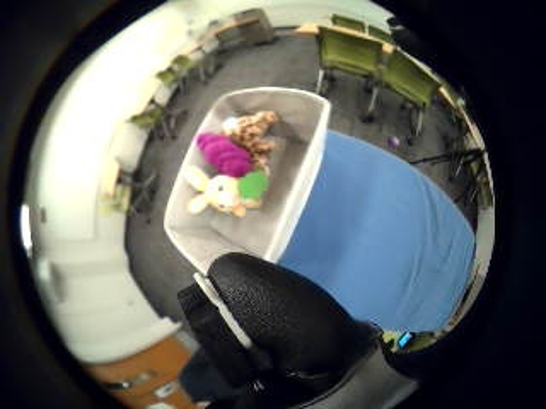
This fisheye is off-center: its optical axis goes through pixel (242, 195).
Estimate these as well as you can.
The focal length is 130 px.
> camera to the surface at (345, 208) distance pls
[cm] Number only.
28.1
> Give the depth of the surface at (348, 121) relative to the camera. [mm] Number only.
879
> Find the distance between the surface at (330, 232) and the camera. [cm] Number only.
28.7
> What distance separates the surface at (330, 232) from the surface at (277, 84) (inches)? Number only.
65.0
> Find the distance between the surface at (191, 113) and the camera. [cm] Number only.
154.7
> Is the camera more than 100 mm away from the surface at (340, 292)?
yes
